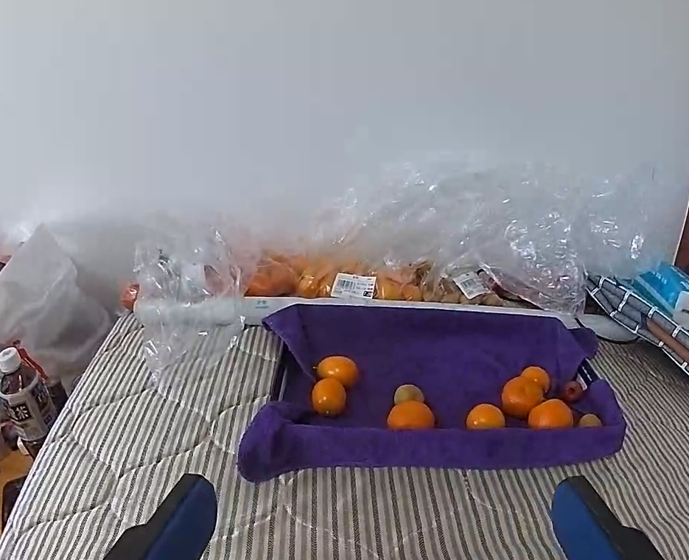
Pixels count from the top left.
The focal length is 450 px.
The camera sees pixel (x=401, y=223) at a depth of 64.4 cm.
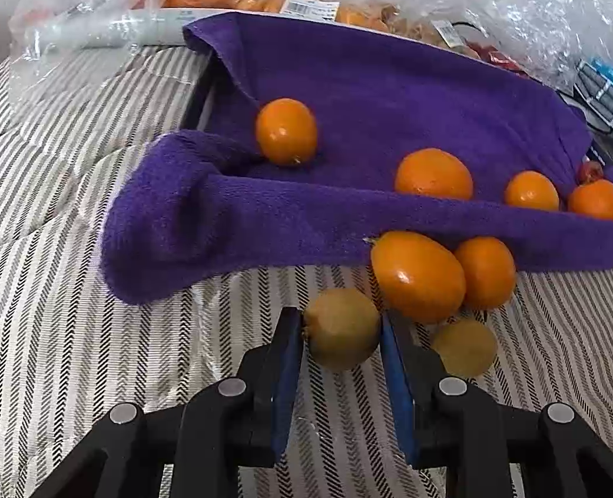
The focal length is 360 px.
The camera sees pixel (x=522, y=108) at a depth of 29.0 cm.
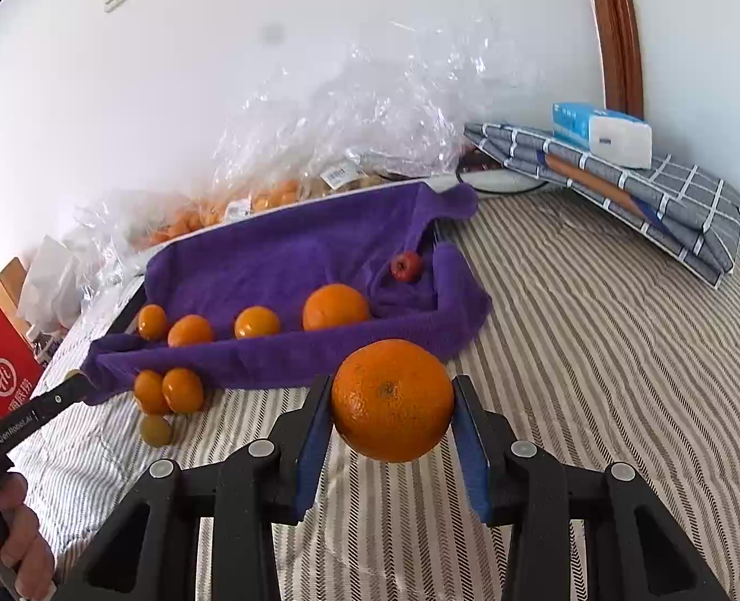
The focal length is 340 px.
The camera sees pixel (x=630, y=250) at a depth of 23.5 cm.
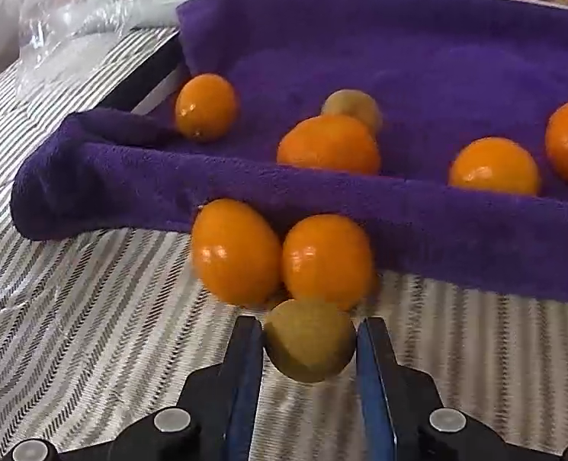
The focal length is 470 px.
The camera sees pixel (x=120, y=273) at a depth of 19.1 cm.
